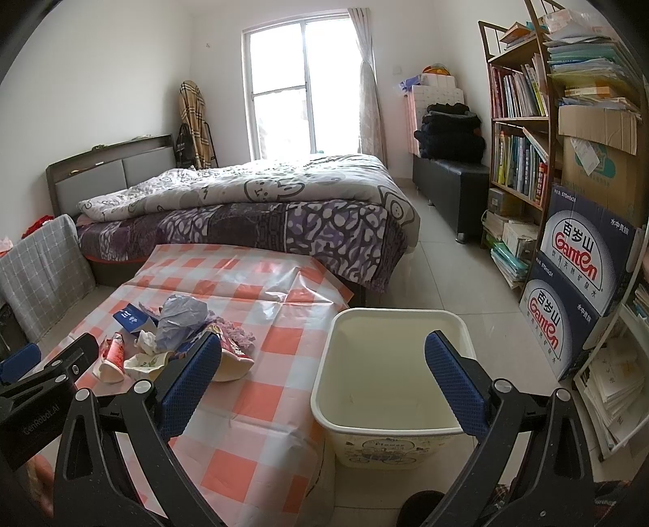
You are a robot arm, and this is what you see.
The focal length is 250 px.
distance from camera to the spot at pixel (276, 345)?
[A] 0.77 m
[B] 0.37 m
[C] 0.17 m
[B] 0.37 m
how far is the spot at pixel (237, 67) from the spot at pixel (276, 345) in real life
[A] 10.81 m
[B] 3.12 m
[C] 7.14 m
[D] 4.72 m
[B] 3.12 m
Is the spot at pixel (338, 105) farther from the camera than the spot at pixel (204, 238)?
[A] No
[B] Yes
[B] Yes
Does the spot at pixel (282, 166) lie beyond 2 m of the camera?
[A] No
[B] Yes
[A] No
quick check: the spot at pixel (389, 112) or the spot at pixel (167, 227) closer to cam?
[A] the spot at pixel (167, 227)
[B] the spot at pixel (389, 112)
[A] the spot at pixel (167, 227)
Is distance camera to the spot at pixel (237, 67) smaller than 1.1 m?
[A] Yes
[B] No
[B] No
